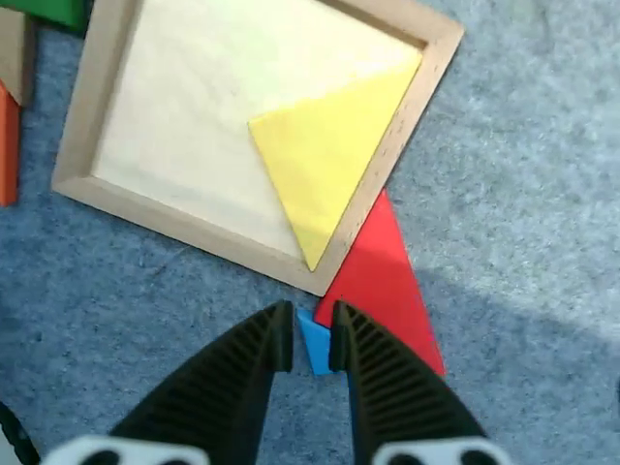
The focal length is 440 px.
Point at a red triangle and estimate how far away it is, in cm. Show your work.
Location: (375, 281)
Edges: (315, 314), (416, 281)
Size in the image = √((416 − 315)² + (314 − 281)²) = 106 px
Physical size ≈ 4.7 cm
Distance = focal length × physical size / size in the image = 440 × 4.7 / 106 = 19.5 cm
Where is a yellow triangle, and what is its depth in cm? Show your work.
Location: (317, 144)
Edges: (269, 112), (367, 163)
Size in the image = √((367 − 269)² + (163 − 112)²) = 110 px
Physical size ≈ 4.2 cm
Distance = focal length × physical size / size in the image = 440 × 4.2 / 110 = 16.8 cm
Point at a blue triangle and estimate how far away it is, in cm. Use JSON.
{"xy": [315, 333], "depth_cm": 20.2}
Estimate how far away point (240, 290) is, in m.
0.199
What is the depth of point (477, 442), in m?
0.076
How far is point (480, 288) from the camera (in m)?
0.196
